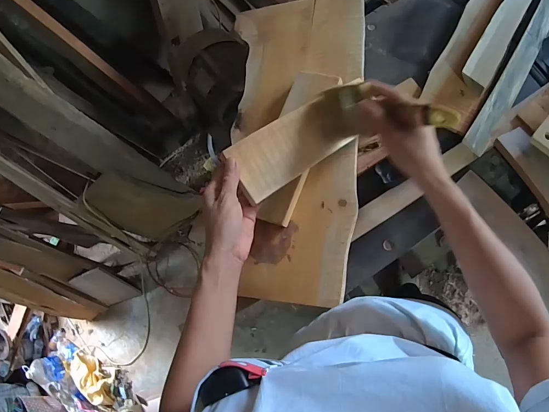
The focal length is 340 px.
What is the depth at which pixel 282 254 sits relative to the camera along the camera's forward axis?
516 mm

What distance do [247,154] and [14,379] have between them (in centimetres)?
250.4

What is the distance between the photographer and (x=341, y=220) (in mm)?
495

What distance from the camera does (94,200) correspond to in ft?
3.840

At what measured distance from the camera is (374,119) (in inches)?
14.83

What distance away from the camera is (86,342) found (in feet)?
5.290

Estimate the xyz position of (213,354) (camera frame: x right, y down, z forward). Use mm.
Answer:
(-72, 168, 355)

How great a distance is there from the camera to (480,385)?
6.10 inches

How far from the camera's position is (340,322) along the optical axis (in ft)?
1.294

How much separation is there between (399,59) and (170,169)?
1.257m

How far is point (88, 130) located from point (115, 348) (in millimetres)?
1201

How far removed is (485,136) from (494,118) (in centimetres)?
4.0

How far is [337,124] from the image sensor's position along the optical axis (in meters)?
0.430

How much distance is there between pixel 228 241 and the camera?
38.0cm

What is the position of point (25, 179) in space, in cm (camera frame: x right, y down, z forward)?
(-94.2, -12.7, 102.2)

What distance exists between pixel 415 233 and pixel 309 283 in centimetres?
18.7

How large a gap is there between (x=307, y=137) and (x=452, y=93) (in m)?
0.272

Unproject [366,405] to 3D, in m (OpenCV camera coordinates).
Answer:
(0.057, 0.123, 0.178)
